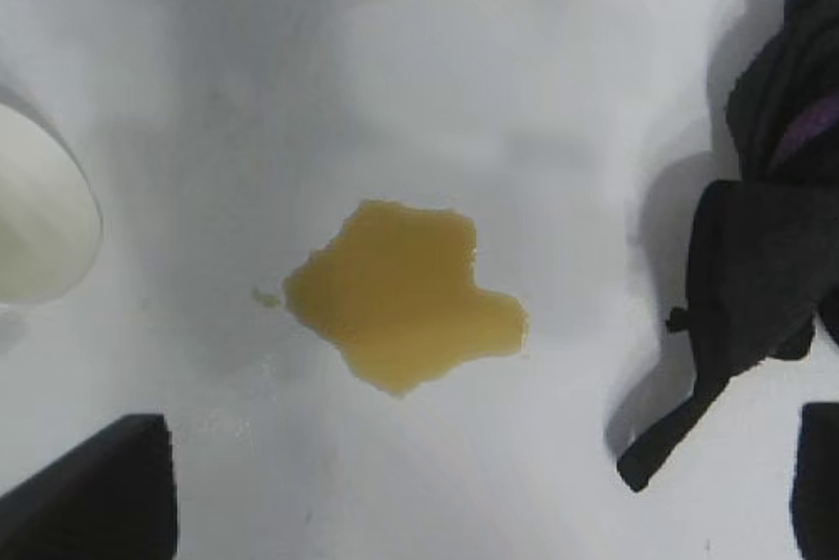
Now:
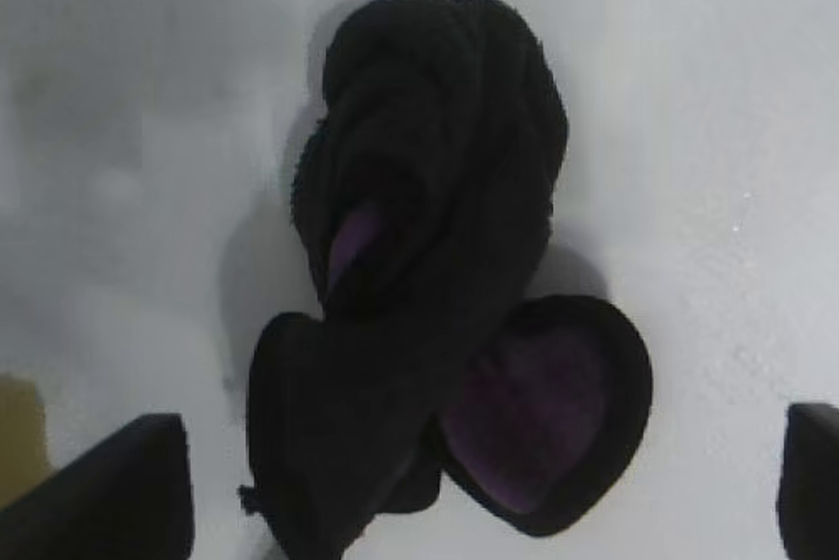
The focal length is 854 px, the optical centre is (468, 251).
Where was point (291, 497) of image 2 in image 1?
[716, 321]
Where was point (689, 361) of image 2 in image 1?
out of view
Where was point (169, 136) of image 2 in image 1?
[617, 32]
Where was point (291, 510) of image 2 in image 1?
[713, 332]
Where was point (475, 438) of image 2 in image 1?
out of view
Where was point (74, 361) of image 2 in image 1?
[505, 206]
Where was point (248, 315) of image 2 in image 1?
[657, 185]
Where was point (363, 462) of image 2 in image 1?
[786, 301]
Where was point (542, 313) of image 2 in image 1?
out of view
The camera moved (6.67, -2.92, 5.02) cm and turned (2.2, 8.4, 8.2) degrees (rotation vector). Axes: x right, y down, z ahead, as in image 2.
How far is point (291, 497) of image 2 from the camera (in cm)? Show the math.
Same point in image 1: (716, 321)
Lens distortion: small
Corrected for the turn = (716, 321) rotated by (-2.2, -8.4, -8.2) degrees = (595, 325)
Parallax in x = 595 - 291 = 304 px
Pixels from centre = 595 - 468 = 127 px
Depth = (focal length * move right - pixels from centre * move ahead) / parallax = (854 * 6.67 - 127 * 5.02) / 304 = (5696.18 - 637.54) / 304 = 5058.64 / 304 = 16.6 cm
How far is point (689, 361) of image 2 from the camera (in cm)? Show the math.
Same point in image 1: out of view, so can't triangulate
Depth: about 18.8 cm
